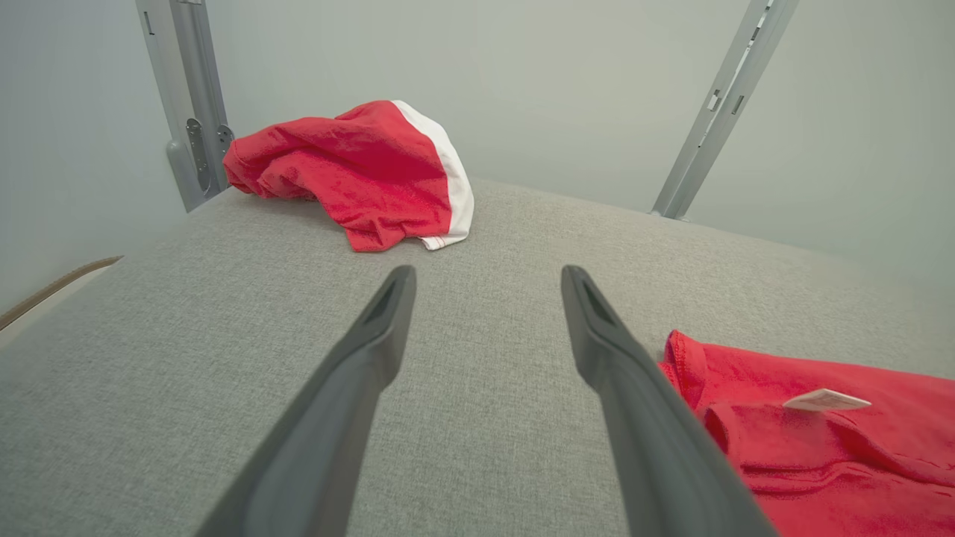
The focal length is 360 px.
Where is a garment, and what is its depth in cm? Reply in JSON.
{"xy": [369, 161], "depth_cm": 32.5}
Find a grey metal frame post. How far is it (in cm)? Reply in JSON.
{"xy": [757, 38], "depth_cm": 61.0}
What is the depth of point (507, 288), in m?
0.295
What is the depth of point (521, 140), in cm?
75.0
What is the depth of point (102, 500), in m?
0.154
